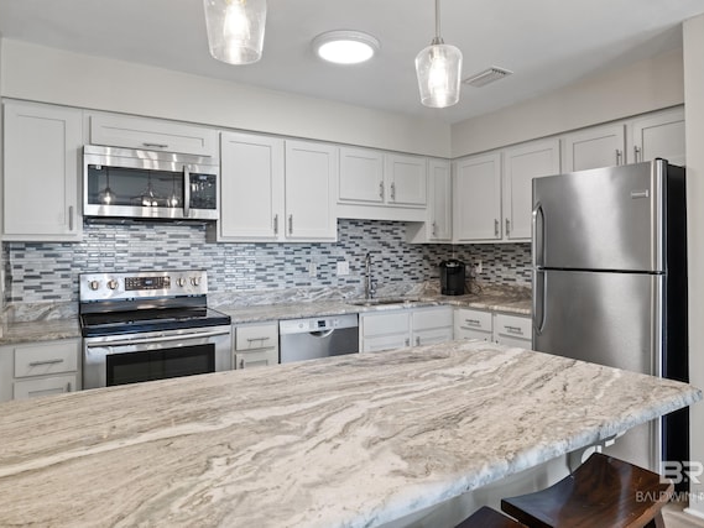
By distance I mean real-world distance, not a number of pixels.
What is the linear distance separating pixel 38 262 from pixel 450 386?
2.65 metres

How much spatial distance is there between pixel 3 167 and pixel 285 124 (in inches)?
64.8

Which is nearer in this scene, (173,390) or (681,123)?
(173,390)

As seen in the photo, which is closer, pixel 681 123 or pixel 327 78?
pixel 681 123

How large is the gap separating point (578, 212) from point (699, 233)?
0.56 metres

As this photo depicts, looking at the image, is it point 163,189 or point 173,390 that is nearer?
point 173,390

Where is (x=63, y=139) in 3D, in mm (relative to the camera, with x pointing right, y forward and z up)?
(-1609, 2649, 698)

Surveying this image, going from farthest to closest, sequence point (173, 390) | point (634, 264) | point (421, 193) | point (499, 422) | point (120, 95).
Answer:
1. point (421, 193)
2. point (120, 95)
3. point (634, 264)
4. point (173, 390)
5. point (499, 422)

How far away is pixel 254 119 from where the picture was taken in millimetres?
3175

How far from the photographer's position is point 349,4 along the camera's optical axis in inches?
83.5

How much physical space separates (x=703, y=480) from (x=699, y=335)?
0.69 m

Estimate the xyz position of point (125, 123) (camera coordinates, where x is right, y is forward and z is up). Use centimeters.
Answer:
(-134, 281, 84)

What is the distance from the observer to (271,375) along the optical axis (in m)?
1.37

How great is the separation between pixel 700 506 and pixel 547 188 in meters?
1.76

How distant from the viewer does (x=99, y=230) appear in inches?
116

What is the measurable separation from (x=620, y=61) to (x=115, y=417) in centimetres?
311

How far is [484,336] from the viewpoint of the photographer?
340 centimetres

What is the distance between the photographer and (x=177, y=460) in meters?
0.82

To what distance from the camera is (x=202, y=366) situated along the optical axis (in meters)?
2.67

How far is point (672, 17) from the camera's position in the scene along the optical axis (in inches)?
86.7

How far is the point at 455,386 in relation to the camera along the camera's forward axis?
4.03 feet

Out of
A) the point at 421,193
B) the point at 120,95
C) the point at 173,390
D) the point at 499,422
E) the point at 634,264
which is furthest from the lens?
the point at 421,193

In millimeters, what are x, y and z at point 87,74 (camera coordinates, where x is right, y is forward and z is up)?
(-1506, 2697, 1078)
